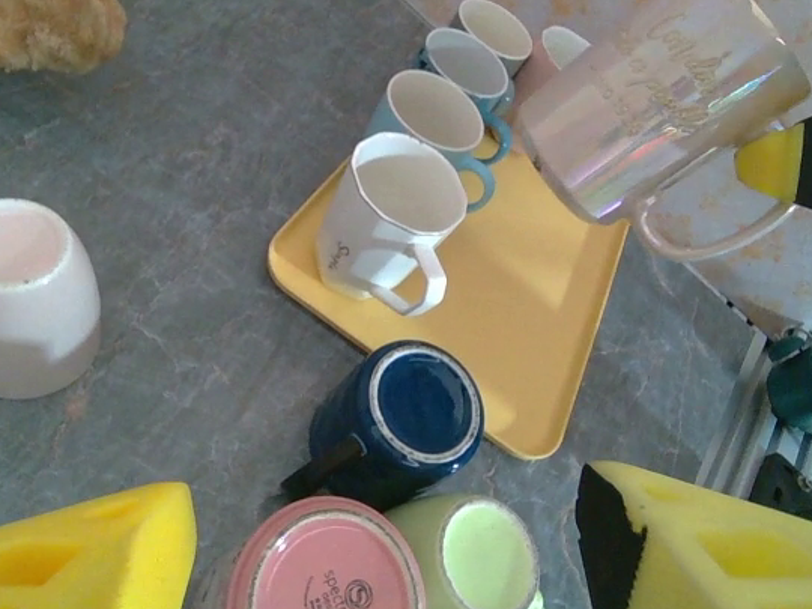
Tell me how much farther the gripper must advance to line up with the white mug seen at (15, 296).
A: 16.7 centimeters B: 26.2 centimeters
Answer: A
Which way is the white mug seen at (15, 296), left or right of the gripper jaws?
A: left B: right
Answer: A
